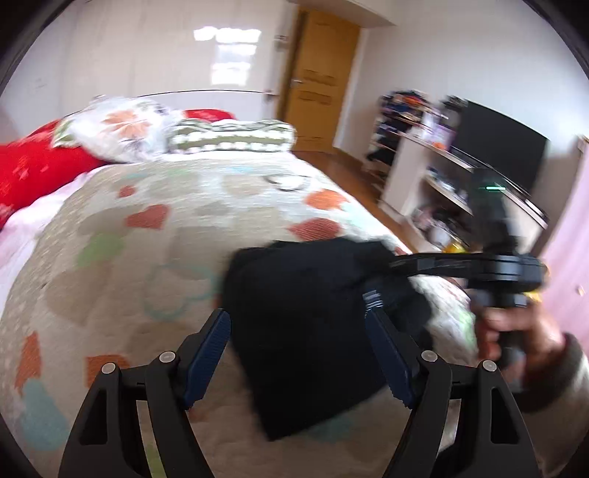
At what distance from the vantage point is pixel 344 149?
2.962 meters

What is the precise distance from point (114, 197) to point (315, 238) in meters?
0.446

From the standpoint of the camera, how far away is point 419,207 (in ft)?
5.226

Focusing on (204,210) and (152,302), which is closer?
(152,302)

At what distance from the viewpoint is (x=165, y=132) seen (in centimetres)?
61.4

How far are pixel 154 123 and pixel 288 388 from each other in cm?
83.0

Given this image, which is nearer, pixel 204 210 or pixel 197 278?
pixel 197 278

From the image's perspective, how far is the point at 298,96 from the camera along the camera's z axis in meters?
2.233

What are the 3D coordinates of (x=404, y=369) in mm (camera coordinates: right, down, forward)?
(36, 42, 67)

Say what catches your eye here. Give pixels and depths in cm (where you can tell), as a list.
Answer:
- dark screen (497,150)
- black pants (306,316): 21.5 cm
- heart-patterned quilt (147,257): 27.6 cm
- wooden door (320,88): 226.7 cm

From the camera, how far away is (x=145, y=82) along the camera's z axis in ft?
3.834

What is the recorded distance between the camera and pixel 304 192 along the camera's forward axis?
51.3cm

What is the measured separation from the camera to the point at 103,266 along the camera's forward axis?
0.241 m

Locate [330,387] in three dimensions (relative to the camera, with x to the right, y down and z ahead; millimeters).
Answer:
(26, 122, 176)

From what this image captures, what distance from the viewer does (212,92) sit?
1546mm

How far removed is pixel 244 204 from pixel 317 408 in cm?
36.8

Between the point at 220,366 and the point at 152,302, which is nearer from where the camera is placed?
the point at 220,366

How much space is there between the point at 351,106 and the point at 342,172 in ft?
3.576
